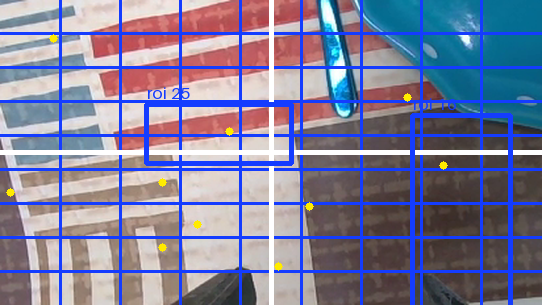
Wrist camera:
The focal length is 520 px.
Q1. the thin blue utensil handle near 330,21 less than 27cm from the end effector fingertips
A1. Yes.

